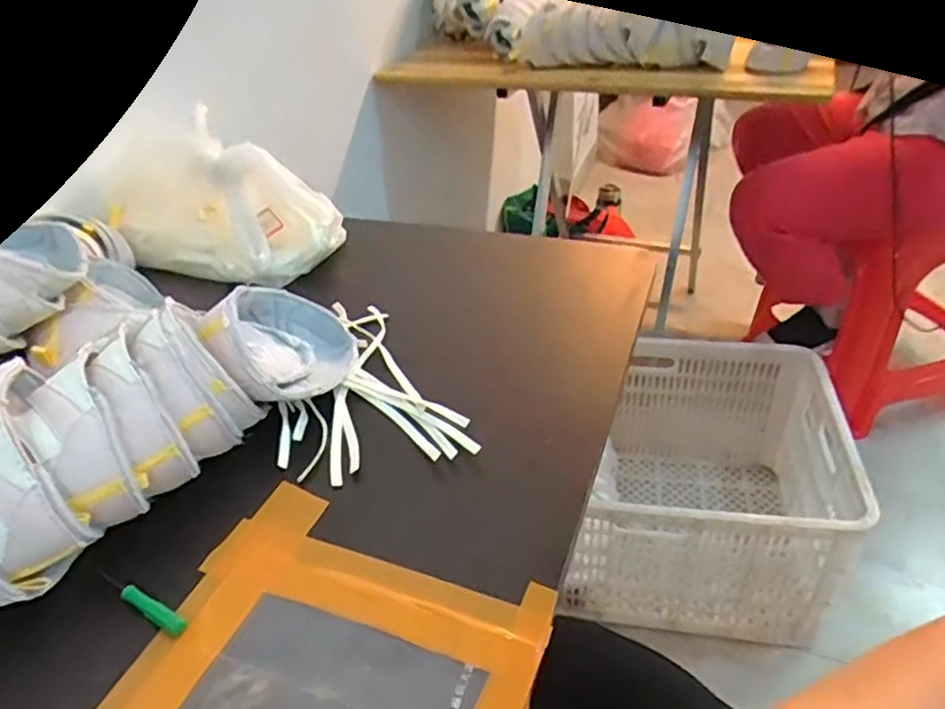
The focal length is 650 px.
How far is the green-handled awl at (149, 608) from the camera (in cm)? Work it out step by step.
Endpoints: (99, 574), (185, 630)
Real size ~ 5.9 cm
Size in pixels = sqrt((185 - 99)**2 + (630 - 574)**2) = 103 px
Depth = focal length * real size / size in pixels = 650 * 5.9 / 103 = 37.2 cm
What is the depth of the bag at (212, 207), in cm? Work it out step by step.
Endpoints: (138, 142), (309, 273)
Real size ~ 22.8 cm
Size in pixels = sqrt((309 - 138)**2 + (273 - 142)**2) = 215 px
Depth = focal length * real size / size in pixels = 650 * 22.8 / 215 = 68.9 cm
